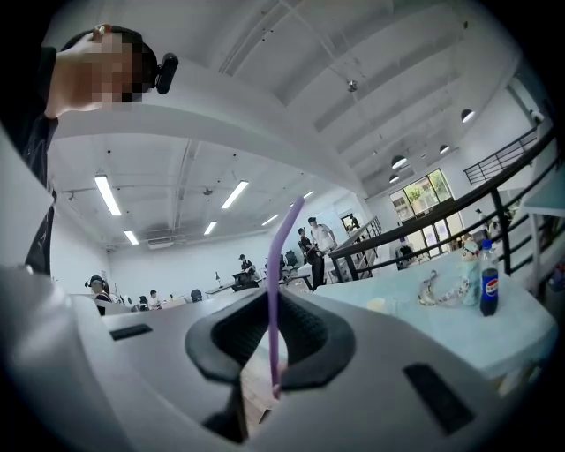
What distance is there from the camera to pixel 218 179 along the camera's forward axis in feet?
11.42

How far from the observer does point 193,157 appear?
219.8 centimetres

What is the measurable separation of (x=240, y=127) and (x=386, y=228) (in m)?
7.11

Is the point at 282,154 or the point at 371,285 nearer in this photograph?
the point at 371,285

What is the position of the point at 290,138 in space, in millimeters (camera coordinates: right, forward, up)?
(134, 1452, 1054)

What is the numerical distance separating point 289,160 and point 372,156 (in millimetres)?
5415

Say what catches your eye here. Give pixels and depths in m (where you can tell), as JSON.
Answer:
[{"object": "straw", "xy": [274, 291]}, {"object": "table", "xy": [454, 334]}, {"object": "cup", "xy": [379, 305], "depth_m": 0.410}]

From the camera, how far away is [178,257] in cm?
455.4

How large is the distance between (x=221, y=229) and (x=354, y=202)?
19.503 feet

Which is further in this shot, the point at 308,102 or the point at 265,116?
the point at 308,102

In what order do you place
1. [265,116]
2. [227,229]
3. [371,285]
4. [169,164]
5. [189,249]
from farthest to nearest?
[227,229]
[189,249]
[169,164]
[265,116]
[371,285]

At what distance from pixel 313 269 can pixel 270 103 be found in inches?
95.43

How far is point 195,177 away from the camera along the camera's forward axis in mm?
2977

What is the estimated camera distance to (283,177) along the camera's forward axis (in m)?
4.82

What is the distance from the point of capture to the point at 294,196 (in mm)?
6355

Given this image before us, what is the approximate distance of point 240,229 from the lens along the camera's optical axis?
6.25 metres

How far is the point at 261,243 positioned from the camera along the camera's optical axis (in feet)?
21.97

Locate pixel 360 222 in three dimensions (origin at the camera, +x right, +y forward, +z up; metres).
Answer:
(3.330, 4.940, 0.073)
